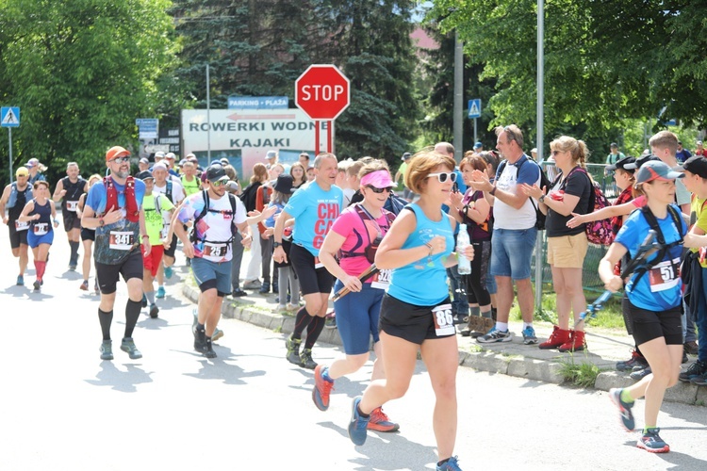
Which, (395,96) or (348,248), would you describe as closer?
(348,248)

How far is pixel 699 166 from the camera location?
750cm

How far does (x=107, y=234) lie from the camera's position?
9.84 m

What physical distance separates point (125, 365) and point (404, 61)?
1543 inches

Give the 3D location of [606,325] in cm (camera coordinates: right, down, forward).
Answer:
(278, 99, 1101)

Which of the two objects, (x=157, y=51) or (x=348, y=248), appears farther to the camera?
(x=157, y=51)

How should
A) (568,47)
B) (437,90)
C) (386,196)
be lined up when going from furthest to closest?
(437,90) → (568,47) → (386,196)

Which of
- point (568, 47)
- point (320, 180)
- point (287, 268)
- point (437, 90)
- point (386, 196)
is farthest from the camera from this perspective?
point (437, 90)

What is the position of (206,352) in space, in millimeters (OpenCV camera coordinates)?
(-1477, 1183, 10117)

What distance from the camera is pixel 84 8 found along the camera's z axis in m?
47.7

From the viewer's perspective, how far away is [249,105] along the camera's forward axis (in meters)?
45.6

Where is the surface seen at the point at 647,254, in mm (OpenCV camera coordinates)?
(1842, 121, 6297)

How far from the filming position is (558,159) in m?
9.16

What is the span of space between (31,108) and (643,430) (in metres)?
43.5

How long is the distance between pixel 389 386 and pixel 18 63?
146ft

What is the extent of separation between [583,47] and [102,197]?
11293 millimetres

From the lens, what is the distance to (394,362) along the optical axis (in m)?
5.80

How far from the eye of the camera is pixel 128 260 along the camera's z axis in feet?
32.9

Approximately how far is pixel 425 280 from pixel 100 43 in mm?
43545

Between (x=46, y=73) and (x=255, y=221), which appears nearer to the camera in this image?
(x=255, y=221)

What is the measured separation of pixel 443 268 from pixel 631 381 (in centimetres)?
291

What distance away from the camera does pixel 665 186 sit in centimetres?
637

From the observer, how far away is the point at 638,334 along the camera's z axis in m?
6.44
